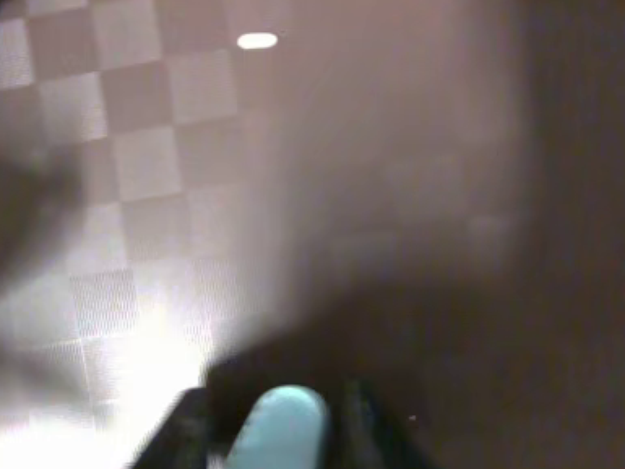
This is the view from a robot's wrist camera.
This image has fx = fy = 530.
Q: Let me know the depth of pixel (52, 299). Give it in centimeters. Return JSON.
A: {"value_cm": 9.9}
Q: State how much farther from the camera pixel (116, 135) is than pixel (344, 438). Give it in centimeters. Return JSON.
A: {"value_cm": 2.1}
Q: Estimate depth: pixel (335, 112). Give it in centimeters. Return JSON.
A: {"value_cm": 9.7}
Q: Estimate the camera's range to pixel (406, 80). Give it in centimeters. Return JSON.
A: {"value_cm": 9.7}
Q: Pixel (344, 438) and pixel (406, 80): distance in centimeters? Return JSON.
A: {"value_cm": 6.2}
